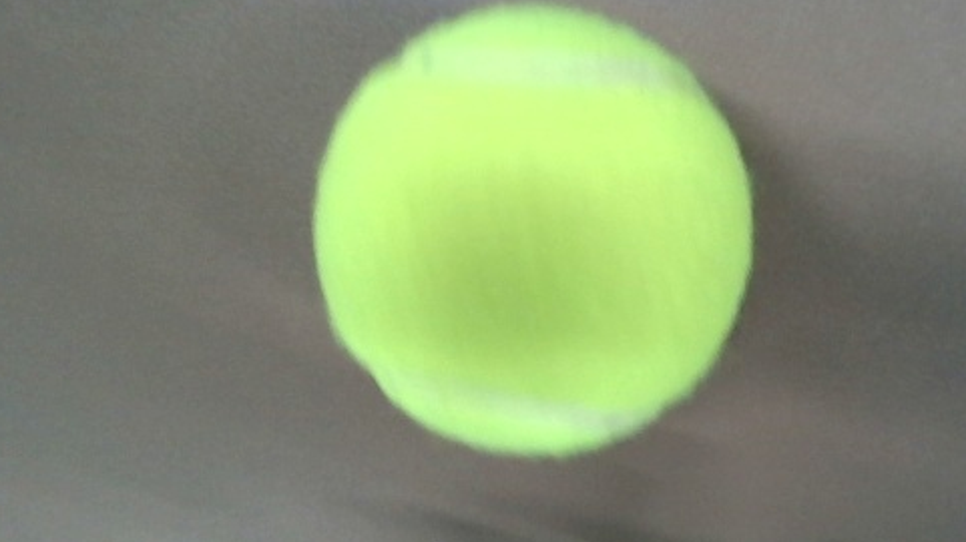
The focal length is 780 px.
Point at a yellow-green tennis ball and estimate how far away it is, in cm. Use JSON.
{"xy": [533, 223], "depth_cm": 13.4}
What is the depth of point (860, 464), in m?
0.161
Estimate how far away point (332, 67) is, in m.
0.144
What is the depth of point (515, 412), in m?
0.146
